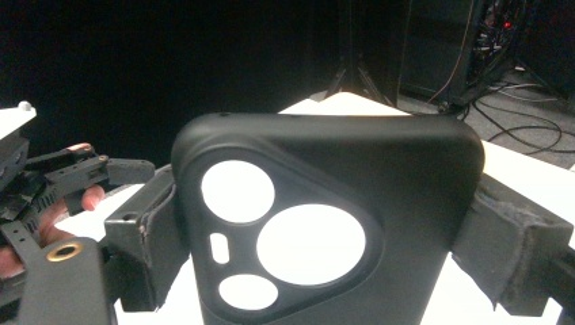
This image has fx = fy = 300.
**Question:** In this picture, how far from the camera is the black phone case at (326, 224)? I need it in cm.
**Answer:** 7.6 centimetres.

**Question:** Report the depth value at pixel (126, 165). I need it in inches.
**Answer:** 10.3 inches.

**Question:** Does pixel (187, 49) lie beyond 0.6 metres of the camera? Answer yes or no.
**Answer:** Yes.

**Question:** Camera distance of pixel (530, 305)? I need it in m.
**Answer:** 0.068 metres.

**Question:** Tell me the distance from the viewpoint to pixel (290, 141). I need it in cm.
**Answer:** 6.8 centimetres.

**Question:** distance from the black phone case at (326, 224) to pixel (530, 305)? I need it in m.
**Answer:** 0.050 metres.

